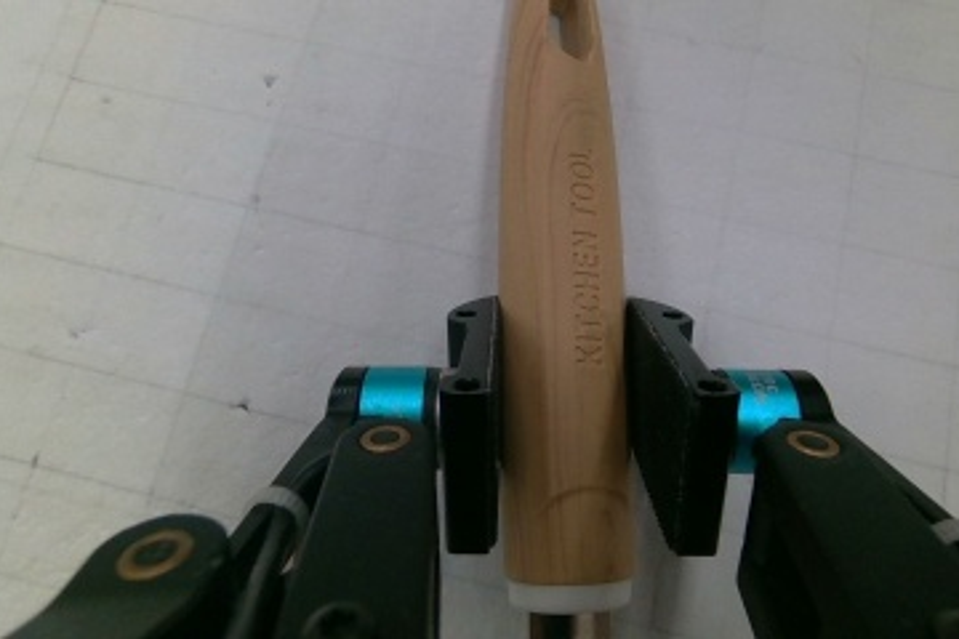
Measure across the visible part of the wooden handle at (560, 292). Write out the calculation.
Physical size ≈ 1.9 cm
Edges: (499, 295), (622, 290)
Size in pixels = √((622 - 499)² + (295 - 290)²) = 123 px
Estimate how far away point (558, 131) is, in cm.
9.1
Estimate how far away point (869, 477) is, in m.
0.06
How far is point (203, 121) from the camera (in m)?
0.12
